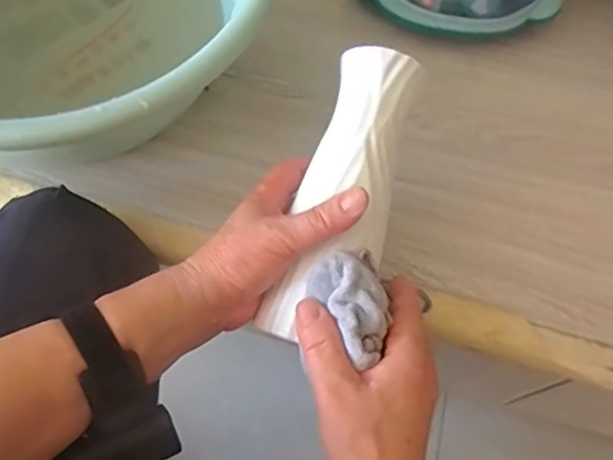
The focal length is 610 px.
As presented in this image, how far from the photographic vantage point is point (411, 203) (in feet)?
1.706

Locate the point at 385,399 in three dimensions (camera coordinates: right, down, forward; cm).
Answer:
(4.0, 9.0, 33.2)

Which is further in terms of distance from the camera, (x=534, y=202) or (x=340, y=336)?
(x=534, y=202)

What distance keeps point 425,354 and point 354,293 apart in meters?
0.051

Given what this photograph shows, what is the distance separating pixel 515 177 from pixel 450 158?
5.6cm

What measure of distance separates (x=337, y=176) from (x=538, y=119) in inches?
10.78

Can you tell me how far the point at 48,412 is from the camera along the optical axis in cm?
31.0

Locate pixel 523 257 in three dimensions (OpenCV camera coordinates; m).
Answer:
(0.168, 0.022, 0.515)

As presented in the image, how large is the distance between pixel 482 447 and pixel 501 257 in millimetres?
367

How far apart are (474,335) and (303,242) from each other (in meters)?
0.178

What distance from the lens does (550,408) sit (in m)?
0.662

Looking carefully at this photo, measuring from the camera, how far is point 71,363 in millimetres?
323

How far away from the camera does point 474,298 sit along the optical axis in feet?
1.626

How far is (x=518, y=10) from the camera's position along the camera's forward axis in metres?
0.568

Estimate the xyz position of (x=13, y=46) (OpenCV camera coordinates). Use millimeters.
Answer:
(-266, -167, 516)

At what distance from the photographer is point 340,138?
0.410 metres

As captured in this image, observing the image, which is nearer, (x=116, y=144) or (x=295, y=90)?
(x=116, y=144)

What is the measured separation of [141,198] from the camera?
1.647 ft

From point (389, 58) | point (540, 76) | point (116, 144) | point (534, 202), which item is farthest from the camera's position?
point (540, 76)

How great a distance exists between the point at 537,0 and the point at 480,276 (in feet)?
0.837

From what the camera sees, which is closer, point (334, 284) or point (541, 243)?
point (334, 284)

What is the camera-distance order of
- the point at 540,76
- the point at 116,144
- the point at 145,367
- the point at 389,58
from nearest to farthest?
the point at 145,367 < the point at 389,58 < the point at 116,144 < the point at 540,76

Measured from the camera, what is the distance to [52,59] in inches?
20.10
